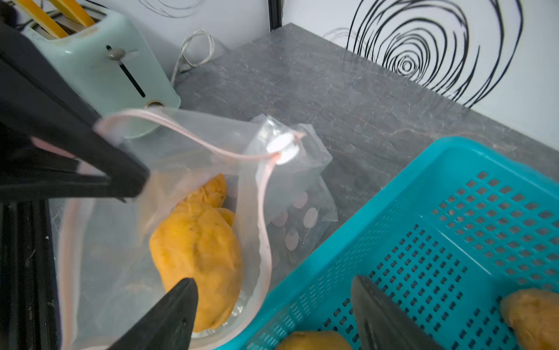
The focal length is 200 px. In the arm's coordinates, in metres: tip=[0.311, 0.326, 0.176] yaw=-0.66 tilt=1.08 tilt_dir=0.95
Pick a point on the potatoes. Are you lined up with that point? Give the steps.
Potatoes: pixel (196, 257)
Spot straight below the gripper: (280, 298)
Gap right in the image ≈ -0.055 m
Gap up in the image ≈ 0.019 m
Image right, in the arm's axes = (cos(yaw), sin(yaw)) = (cos(-0.66), sin(-0.66)) = (0.790, -0.613)
Image up, in the arm's axes = (-sin(yaw), cos(yaw)) = (0.613, 0.790)
Move = gap right × image right + gap up × image up = -0.055 × (0.790, -0.613) + 0.019 × (0.613, 0.790) = (-0.032, 0.049) m
Goal = tip + move = (0.311, 0.326) + (-0.032, 0.049) = (0.279, 0.375) m
Length of the move = √((-0.032)² + 0.049²) = 0.059 m
Lined up (within 0.02 m)? 0.059 ≥ 0.02, so no
